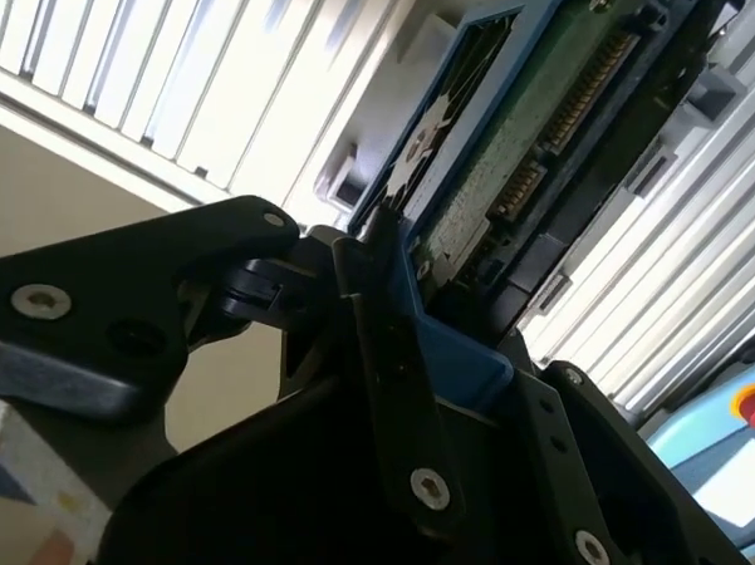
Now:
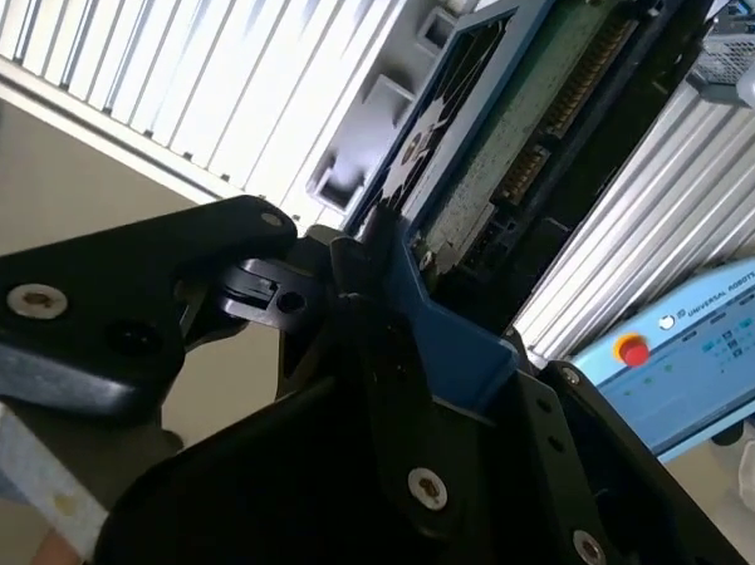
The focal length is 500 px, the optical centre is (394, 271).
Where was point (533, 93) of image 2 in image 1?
moved
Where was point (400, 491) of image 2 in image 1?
on the gripper
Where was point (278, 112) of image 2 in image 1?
[275, 78]
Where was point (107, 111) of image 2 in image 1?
[31, 78]
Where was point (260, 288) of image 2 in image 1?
moved
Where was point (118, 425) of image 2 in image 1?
on the gripper
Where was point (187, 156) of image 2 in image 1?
[149, 143]
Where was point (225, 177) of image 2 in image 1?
[202, 173]
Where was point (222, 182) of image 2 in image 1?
[199, 180]
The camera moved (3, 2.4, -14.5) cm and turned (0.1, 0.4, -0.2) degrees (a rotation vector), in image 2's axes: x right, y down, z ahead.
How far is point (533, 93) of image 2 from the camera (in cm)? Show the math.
Match in image 1: it moved, so can't triangulate
Estimated depth: about 12.0 cm
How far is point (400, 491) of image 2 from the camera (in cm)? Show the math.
Match in image 1: it moves with the camera, so can't triangulate
Estimated depth: about 6.3 cm
